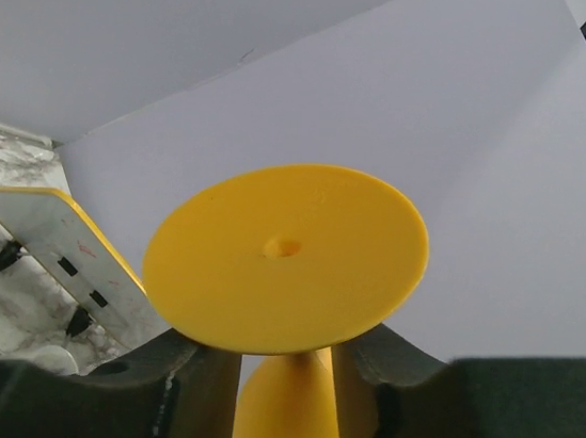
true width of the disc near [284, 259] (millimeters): 70
